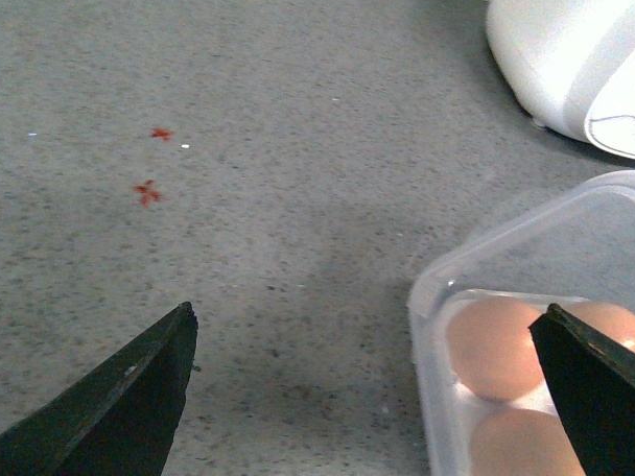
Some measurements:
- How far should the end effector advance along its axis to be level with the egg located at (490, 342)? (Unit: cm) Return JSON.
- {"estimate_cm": 3.7}
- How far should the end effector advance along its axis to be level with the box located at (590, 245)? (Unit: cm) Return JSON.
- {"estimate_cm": 16.9}
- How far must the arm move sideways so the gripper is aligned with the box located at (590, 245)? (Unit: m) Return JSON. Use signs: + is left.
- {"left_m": -0.175}
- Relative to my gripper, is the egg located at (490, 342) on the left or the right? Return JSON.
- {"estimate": "right"}
